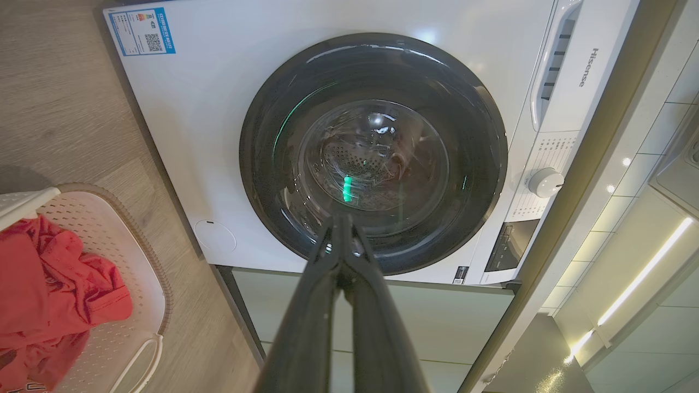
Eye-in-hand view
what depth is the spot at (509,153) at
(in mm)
447 mm
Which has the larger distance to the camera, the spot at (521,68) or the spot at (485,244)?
the spot at (485,244)
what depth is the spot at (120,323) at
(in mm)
425 mm
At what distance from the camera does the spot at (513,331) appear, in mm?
717 mm
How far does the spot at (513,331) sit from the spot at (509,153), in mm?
556 mm
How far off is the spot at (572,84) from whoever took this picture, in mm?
381 mm
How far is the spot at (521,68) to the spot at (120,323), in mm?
741 mm
